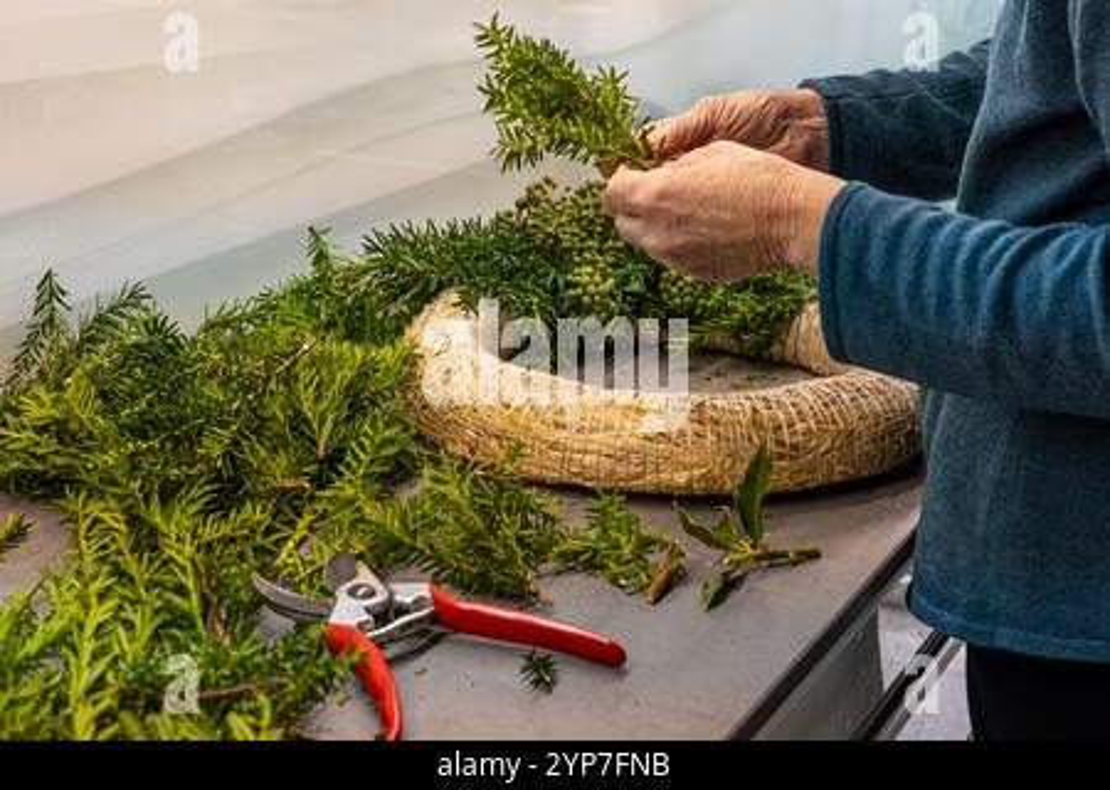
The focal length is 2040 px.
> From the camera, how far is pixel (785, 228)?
102.2 cm.
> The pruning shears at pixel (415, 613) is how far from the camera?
104.0 cm.
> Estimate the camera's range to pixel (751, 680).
102.1 cm.
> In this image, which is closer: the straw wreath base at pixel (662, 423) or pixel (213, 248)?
The straw wreath base at pixel (662, 423).
